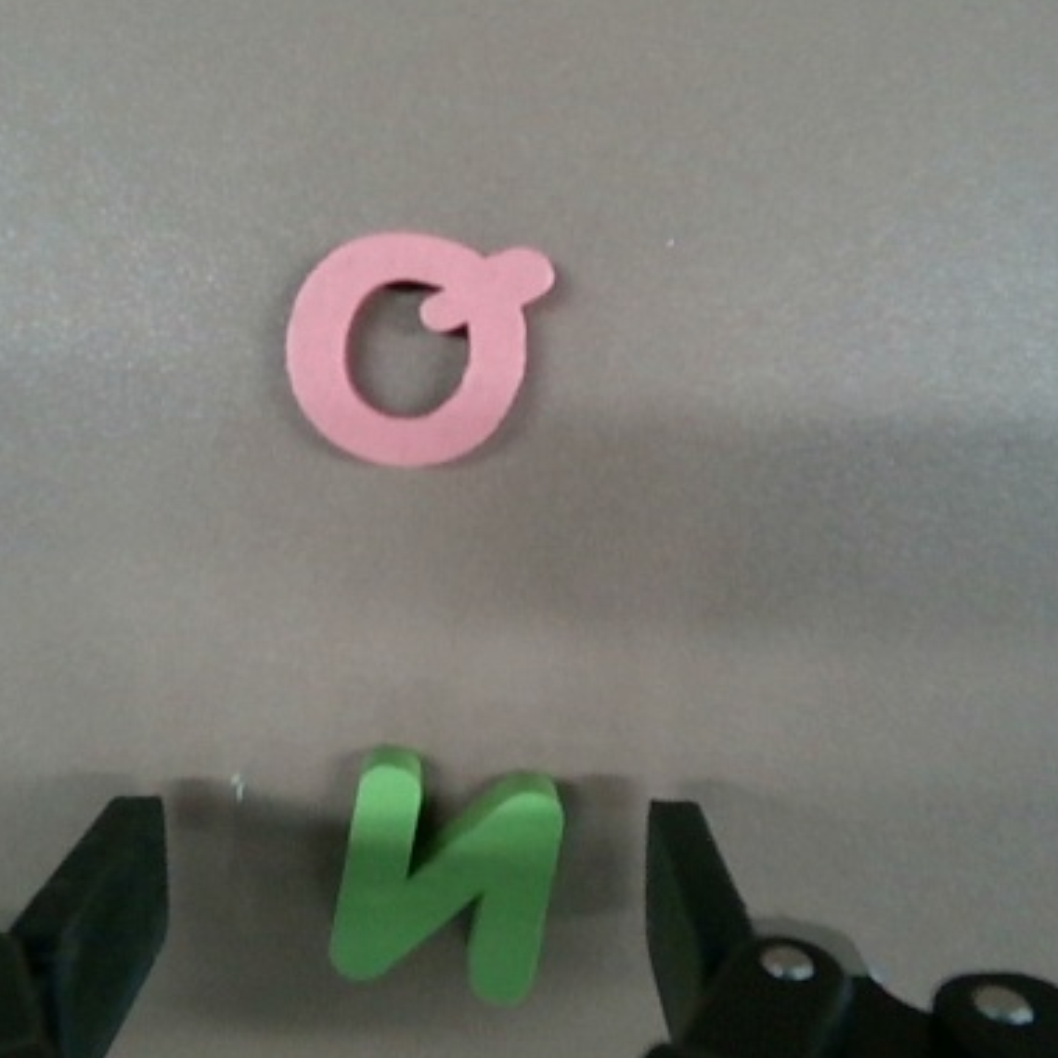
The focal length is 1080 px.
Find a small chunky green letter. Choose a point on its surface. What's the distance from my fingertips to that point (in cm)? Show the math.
Where the fingertips would meet: at (403, 882), depth ≈ 16.4 cm
Small chunky green letter: at (449, 867), depth ≈ 15.3 cm
Forward = object depth - fingertip depth = 15.3 - 16.4 = -1.1 cm
Right of the fingertips ≈ 0.7 cm
Down from the fingertips ≈ -0.6 cm
Straight-line distance = √(forward² + right² + down²) = √((-1.1)² + 0.7² + (-0.6)²) = 1.4 cm
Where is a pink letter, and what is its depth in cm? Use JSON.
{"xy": [410, 352], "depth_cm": 15.5}
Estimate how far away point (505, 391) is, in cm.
14.8
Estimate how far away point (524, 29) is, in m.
0.152
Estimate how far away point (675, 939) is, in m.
0.132
